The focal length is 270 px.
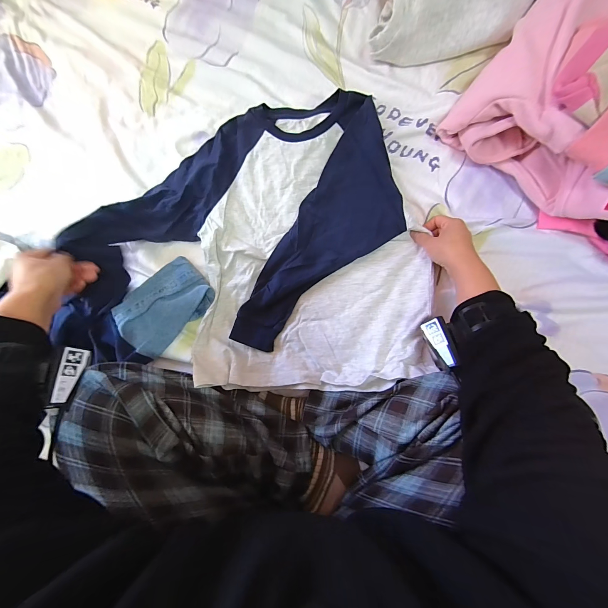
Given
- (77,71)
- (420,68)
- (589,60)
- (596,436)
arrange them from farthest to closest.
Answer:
(77,71), (420,68), (589,60), (596,436)

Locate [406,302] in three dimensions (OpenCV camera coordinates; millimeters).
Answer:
(166, -3, 439)

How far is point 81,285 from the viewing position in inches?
15.84

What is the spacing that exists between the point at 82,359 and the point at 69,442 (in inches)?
4.18

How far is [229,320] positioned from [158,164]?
0.330 metres

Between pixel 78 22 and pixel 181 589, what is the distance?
3.026 ft

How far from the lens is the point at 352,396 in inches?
16.59

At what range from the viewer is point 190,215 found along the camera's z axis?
0.484 metres

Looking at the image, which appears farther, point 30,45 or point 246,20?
point 30,45

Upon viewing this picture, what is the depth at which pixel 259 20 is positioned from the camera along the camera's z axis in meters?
0.500

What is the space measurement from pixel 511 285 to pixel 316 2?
23.75 inches

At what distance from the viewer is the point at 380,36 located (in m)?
0.432

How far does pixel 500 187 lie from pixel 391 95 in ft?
0.790

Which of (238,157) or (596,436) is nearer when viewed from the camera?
(596,436)

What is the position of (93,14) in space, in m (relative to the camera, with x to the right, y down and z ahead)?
(-0.420, -0.579, 0.544)

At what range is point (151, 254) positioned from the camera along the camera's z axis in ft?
1.663

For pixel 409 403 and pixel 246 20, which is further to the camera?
pixel 246 20

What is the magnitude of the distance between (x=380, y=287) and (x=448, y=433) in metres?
0.223

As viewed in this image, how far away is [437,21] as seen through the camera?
44.3 centimetres

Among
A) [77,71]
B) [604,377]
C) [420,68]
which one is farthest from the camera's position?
[77,71]

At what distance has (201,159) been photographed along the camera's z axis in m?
0.504

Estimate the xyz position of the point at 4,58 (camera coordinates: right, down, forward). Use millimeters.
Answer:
(-617, -506, 562)

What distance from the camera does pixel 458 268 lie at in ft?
1.191
